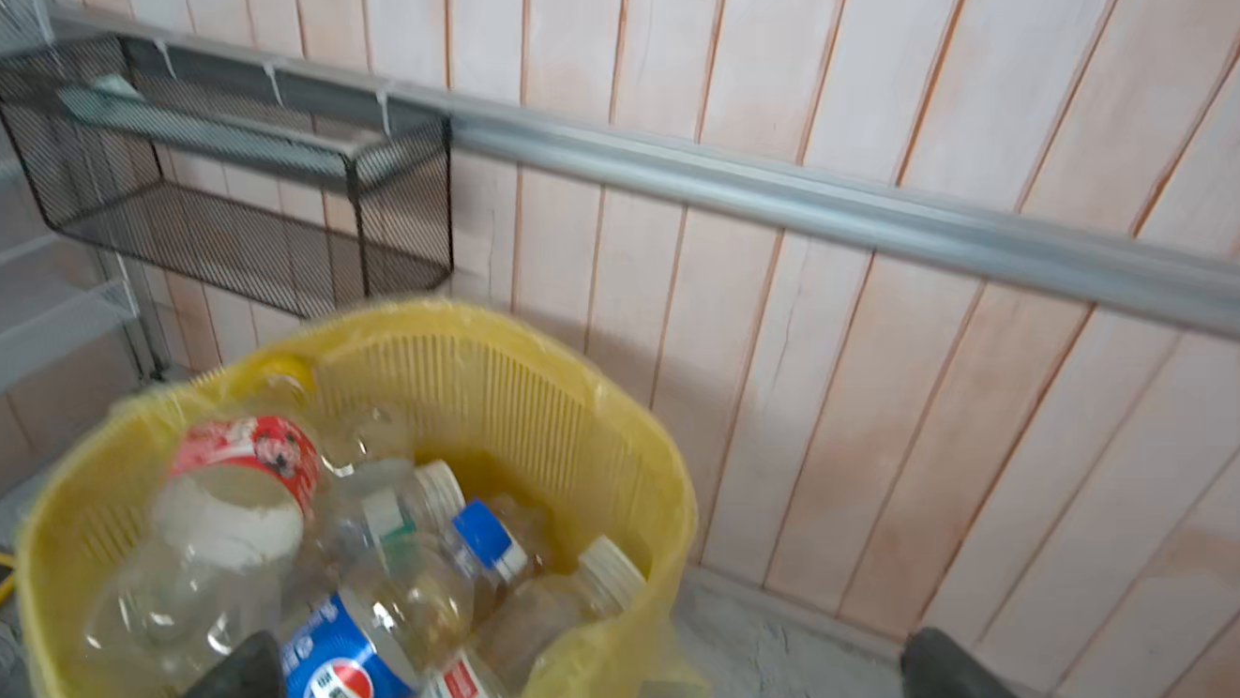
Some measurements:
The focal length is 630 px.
Direction check: does moving the yellow lattice bin located at (507,402) to the bottle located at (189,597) mean going left or right in the image? Format: JSON
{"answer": "left"}

Considering only the image's vertical axis, to reach the yellow lattice bin located at (507,402), which way does the bottle need to move? Format: JSON
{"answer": "up"}

Does the bottle have a width above 20cm? Format: JSON
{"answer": false}

